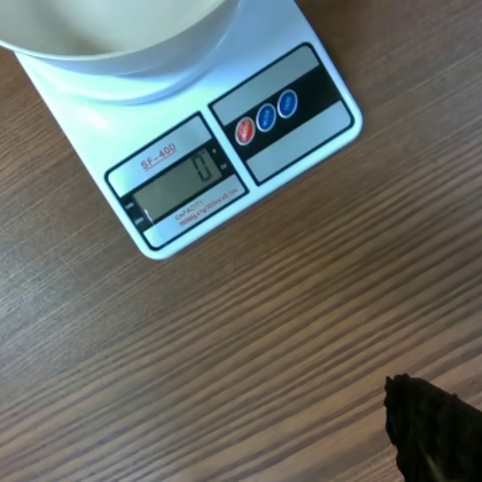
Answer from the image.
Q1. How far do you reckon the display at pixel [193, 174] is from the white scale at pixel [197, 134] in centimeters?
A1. Approximately 2.3 cm

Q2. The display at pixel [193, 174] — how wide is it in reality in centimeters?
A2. Approximately 1.9 cm

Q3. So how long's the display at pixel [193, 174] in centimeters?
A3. Approximately 5.0 cm

